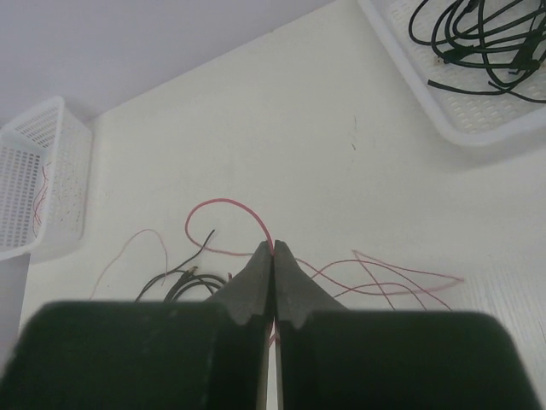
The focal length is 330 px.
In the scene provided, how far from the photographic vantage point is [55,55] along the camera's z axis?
25.07 inches

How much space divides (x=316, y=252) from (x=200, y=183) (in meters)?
0.264

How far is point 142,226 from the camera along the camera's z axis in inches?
25.79

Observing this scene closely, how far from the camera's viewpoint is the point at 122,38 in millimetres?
616

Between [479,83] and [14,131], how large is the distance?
995 millimetres

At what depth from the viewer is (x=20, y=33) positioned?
0.588 m

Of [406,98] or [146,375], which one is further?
[406,98]

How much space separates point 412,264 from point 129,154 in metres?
0.619

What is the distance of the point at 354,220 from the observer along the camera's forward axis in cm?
46.5

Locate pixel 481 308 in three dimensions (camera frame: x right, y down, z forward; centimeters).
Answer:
(23.4, 11.2, 37.2)

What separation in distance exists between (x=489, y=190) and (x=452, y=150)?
0.069 meters

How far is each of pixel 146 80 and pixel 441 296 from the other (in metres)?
0.702

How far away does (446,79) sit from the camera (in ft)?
1.488

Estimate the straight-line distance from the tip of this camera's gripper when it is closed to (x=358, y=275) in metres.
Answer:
0.322

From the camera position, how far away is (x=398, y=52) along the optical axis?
1.270ft

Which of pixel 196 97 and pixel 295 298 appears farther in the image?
pixel 196 97

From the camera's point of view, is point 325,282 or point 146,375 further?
point 325,282

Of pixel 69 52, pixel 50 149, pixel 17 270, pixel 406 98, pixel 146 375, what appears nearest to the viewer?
pixel 146 375

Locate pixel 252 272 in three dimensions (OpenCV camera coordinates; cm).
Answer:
(-0.6, 1.9, 10.2)

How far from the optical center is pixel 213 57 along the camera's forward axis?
0.686m

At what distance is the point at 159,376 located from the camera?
0.098ft

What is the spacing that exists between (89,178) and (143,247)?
0.269 meters

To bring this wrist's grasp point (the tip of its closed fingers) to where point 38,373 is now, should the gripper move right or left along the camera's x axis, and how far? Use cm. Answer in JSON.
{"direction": "left", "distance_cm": 2.0}

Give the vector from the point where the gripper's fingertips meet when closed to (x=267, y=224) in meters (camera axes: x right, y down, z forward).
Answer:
(-0.009, 0.005, 0.377)

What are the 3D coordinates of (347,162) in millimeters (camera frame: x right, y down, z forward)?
(109, -69, 493)

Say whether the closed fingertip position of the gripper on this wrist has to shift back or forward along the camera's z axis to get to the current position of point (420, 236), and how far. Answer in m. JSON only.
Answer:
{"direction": "forward", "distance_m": 0.272}

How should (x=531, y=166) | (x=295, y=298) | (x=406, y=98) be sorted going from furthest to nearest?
(x=406, y=98), (x=531, y=166), (x=295, y=298)
